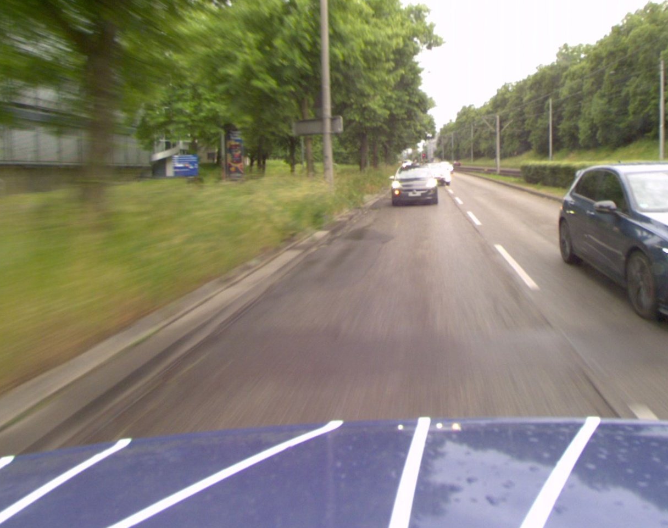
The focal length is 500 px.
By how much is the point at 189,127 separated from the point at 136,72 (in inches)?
972

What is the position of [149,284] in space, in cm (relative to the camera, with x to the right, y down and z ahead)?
(-165, 15, 517)

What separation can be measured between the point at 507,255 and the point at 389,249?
8.03 feet

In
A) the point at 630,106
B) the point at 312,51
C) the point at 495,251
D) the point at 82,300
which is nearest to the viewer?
the point at 82,300

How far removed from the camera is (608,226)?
17.3ft

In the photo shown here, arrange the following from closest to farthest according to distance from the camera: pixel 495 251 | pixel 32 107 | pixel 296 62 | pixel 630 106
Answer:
pixel 495 251 → pixel 296 62 → pixel 32 107 → pixel 630 106

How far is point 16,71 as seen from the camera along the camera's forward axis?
9.29 m

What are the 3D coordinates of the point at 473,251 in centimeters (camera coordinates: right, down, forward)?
(243, -19, 843)

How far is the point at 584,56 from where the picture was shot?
67738 millimetres

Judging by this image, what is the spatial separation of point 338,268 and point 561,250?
137 inches

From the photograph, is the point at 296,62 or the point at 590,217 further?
the point at 296,62

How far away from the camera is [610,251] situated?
5129 millimetres

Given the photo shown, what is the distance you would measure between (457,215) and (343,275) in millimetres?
6965

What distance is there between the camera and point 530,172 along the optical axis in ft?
89.7

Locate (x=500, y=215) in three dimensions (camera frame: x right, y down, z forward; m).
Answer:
(4.50, -1.24, 12.89)

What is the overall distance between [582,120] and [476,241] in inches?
2445

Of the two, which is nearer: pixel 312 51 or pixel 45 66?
pixel 45 66

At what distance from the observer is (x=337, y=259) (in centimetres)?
892

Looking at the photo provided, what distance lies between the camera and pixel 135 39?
7.19 metres

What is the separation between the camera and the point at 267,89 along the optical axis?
14208 millimetres

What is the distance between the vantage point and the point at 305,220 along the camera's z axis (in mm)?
9123

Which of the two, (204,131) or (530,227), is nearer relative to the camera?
(530,227)

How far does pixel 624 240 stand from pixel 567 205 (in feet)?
4.36
